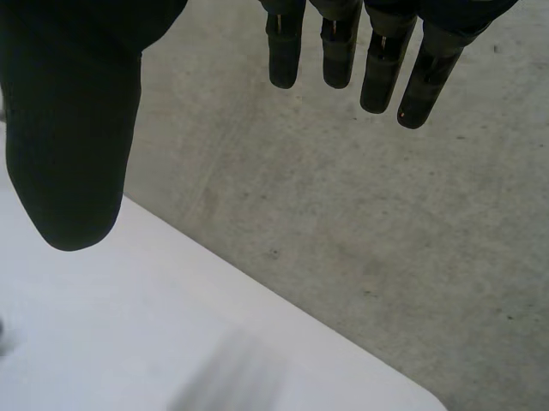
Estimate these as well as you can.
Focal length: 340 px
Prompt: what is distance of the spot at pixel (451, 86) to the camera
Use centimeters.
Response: The depth is 58.3 centimetres.

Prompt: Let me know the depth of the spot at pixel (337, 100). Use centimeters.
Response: 64.2 centimetres.

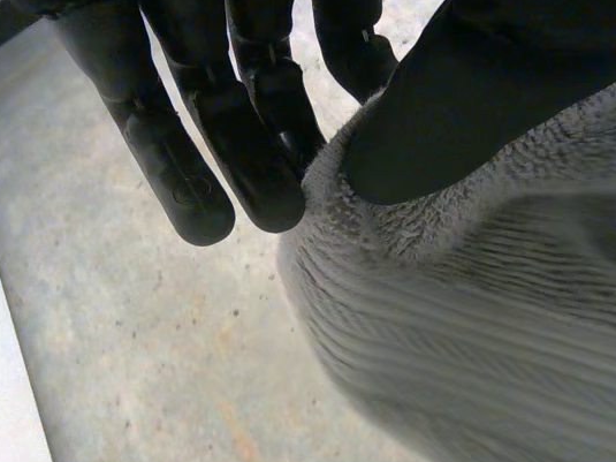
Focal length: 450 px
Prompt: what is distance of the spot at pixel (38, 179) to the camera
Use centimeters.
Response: The depth is 87.8 centimetres.

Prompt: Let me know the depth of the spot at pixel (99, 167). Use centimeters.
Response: 83.1 centimetres.

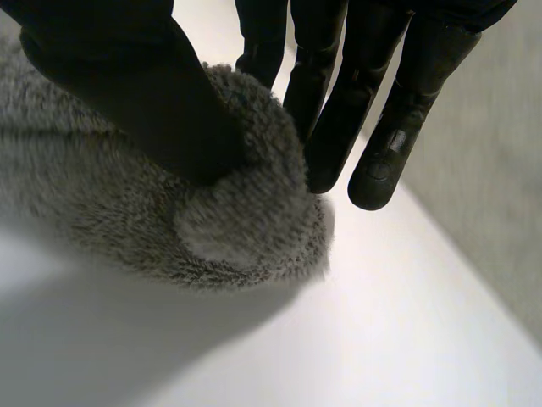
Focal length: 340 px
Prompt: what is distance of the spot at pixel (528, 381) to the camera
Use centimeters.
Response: The depth is 43.6 centimetres.

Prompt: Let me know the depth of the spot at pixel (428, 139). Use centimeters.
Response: 60.4 centimetres.

